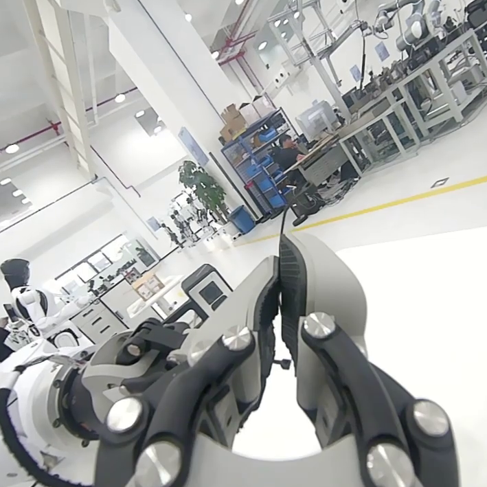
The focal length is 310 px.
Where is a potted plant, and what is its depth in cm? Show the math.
Pixel: (202, 184)
Edge pixels: (183, 164), (226, 211)
Apparent span = √((226 - 183)² + (211 - 164)²) = 64 px
Real span ≈ 119.3 cm
Distance = focal length × real span / apparent span = 310 × 119.3 / 64 = 577.9 cm
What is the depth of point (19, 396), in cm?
20.8
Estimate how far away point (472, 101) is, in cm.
378.7
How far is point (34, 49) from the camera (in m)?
5.08
